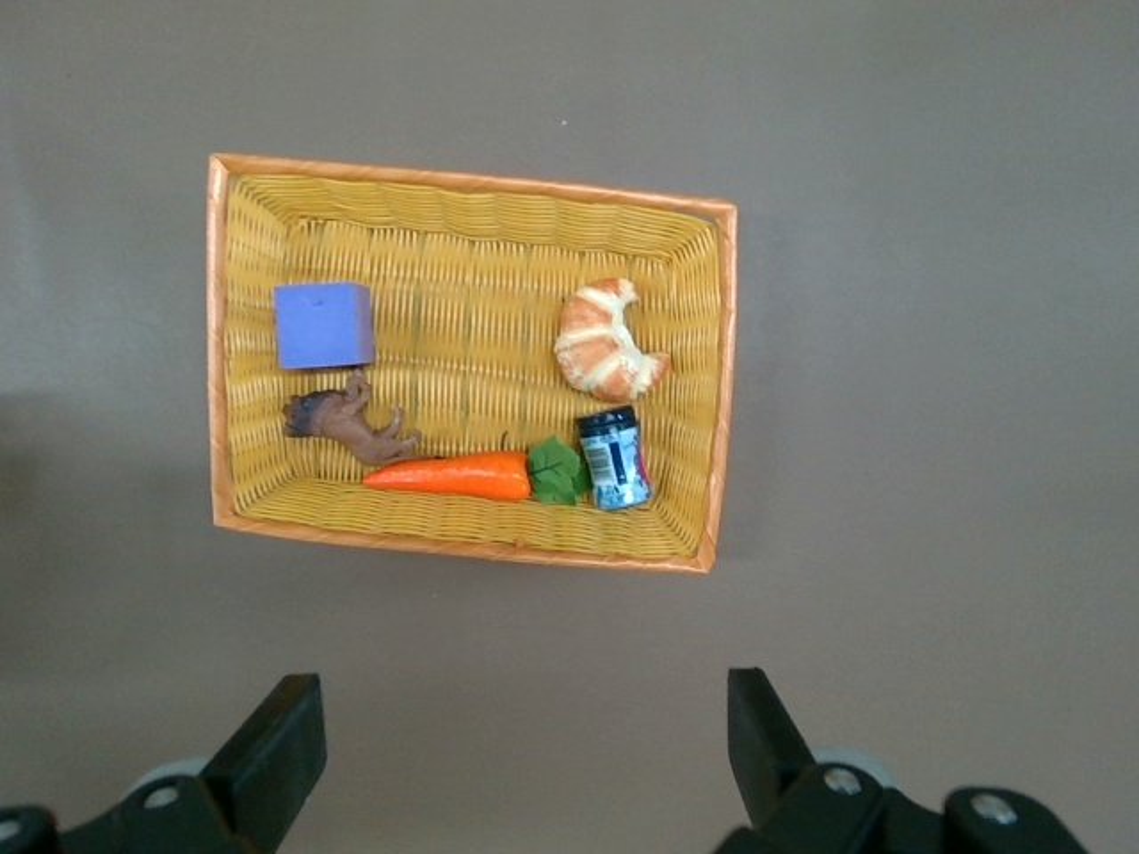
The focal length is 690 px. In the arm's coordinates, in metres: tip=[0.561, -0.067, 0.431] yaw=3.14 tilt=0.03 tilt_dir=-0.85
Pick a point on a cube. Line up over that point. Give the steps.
Cube: at (326, 315)
Going straight down, the gripper lands at: (565, 460)
Error right in the picture ≈ -0.179 m
Error up in the picture ≈ 0.114 m
Picture right, in the arm's axes = (cos(yaw), sin(yaw)) = (cos(3.14), sin(3.14)) = (-1.000, 0.002)
Picture up, in the arm's axes = (-sin(yaw), cos(yaw)) = (-0.002, -1.000)
Move = error right × picture right + error up × picture up = -0.179 × (-1.000, 0.002) + 0.114 × (-0.002, -1.000) = (0.179, -0.114) m
New position = tip + move = (0.561, -0.067) + (0.179, -0.114) = (0.740, -0.181) m
Length of the move = √(0.179² + (-0.114)²) = 0.212 m
Lined up before the move (within 0.02 m)? 0.212 ≥ 0.02, so no
